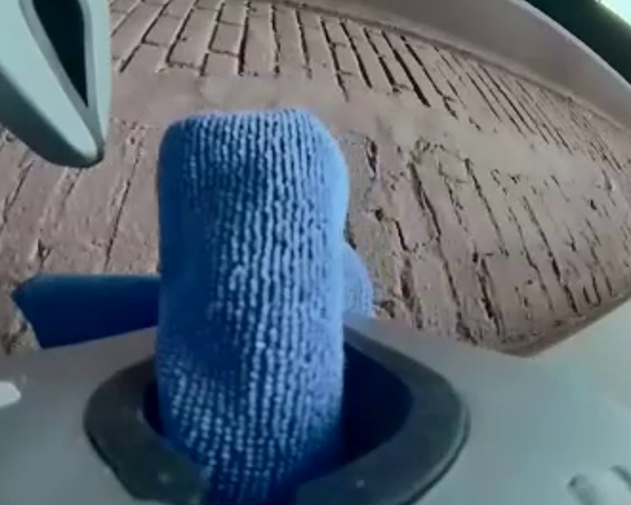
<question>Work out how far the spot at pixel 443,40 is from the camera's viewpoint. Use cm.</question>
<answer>69.7 centimetres</answer>
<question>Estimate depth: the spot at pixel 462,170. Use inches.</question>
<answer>18.4 inches</answer>
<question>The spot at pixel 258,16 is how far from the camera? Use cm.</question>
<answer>49.2 centimetres</answer>
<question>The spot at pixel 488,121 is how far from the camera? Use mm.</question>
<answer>587 millimetres</answer>
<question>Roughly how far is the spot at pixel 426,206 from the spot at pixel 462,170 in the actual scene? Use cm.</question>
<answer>13.7 centimetres</answer>
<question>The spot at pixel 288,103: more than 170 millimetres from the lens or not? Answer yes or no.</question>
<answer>Yes</answer>
